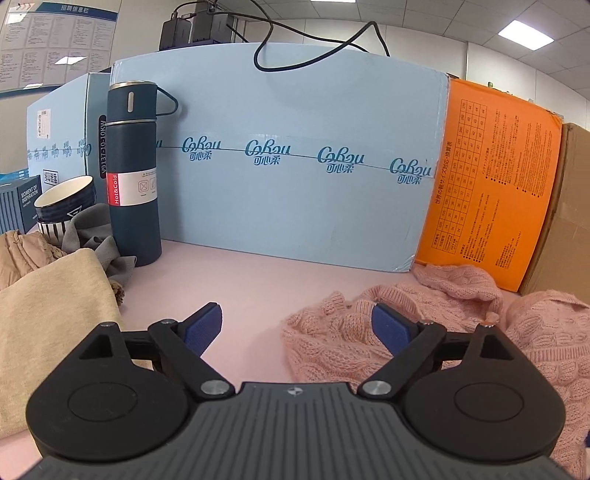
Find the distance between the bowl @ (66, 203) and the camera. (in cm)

28.7 cm

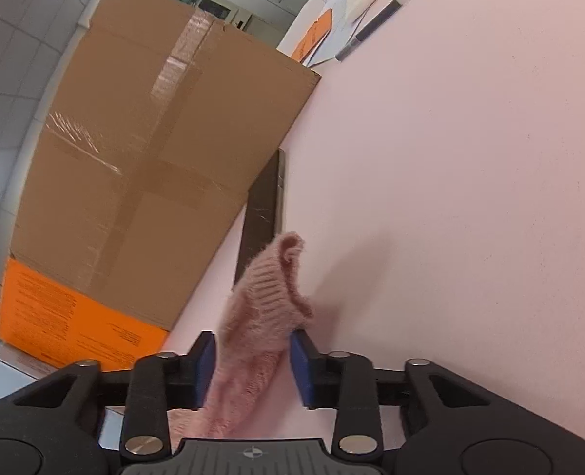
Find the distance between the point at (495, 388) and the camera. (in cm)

8.8 cm

